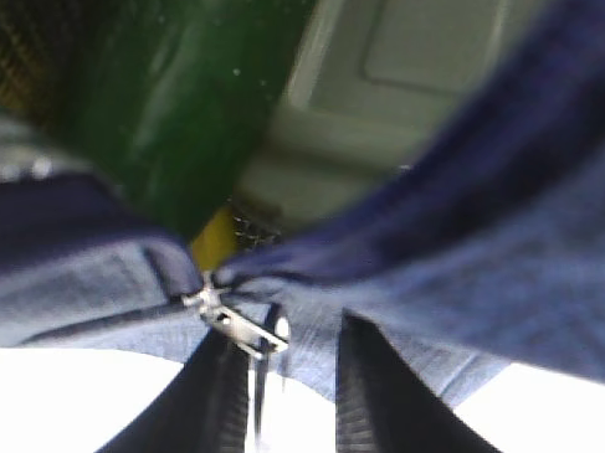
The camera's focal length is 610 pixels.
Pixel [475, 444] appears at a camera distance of 7.5 centimeters.
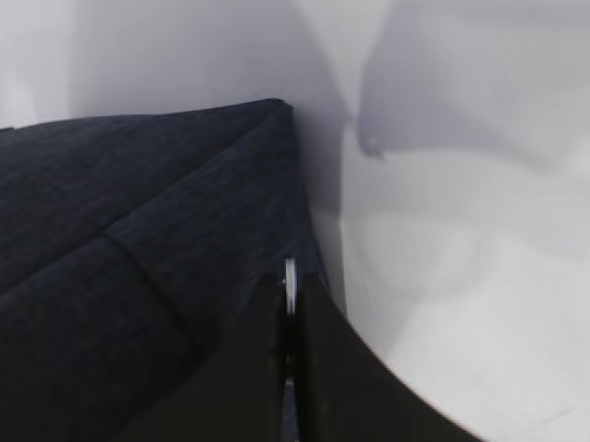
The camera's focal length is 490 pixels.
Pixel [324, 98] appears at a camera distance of 18.8 centimeters.
